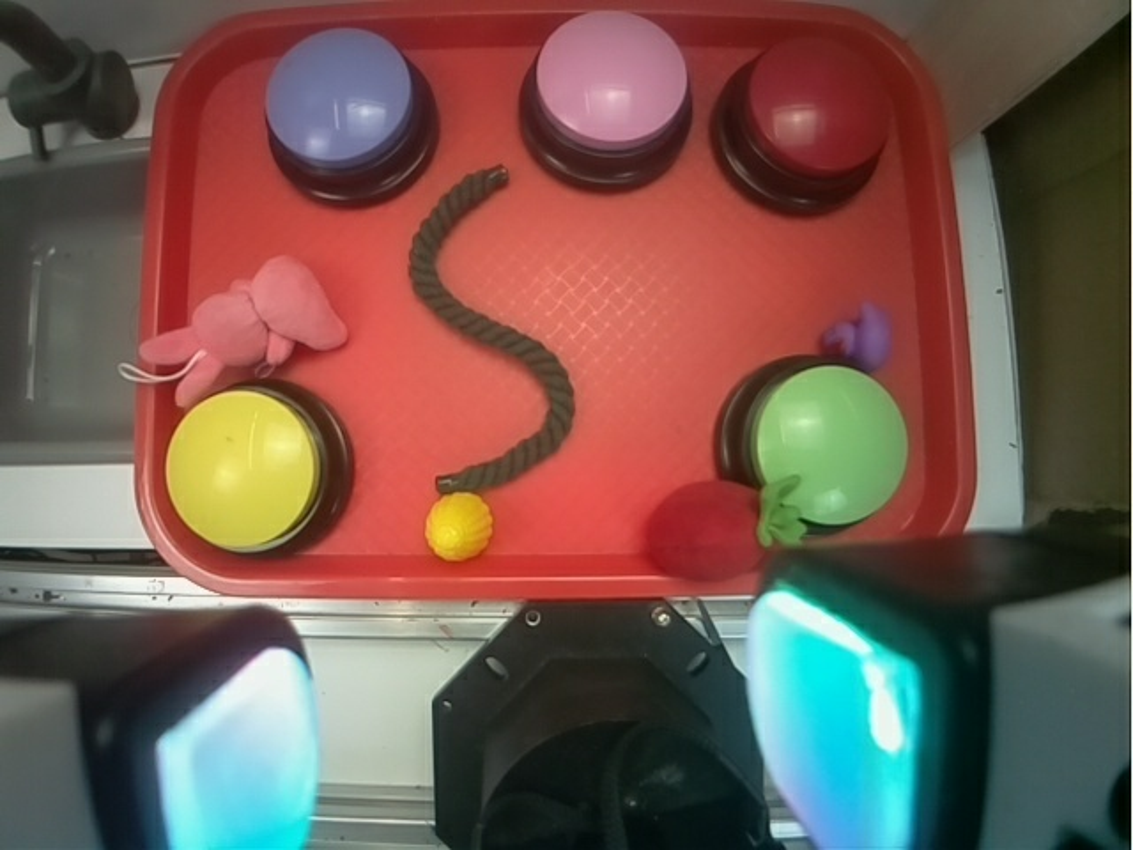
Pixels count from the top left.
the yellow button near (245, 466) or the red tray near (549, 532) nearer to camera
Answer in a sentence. Of the yellow button near (245, 466) and the red tray near (549, 532), nearest the camera position is the yellow button.
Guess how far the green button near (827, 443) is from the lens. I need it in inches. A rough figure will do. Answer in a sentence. Looking through the camera, the green button near (827, 443) is about 10 in away.
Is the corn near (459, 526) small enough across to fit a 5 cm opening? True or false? true
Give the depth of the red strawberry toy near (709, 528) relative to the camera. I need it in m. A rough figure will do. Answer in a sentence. From where the picture was taken, the red strawberry toy near (709, 528) is about 0.25 m away.
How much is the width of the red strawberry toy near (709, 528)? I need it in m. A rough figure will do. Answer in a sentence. To fit around the red strawberry toy near (709, 528), the fingers should spread 0.04 m.
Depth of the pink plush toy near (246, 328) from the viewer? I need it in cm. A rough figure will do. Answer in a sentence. From where the picture was taken, the pink plush toy near (246, 328) is about 25 cm away.
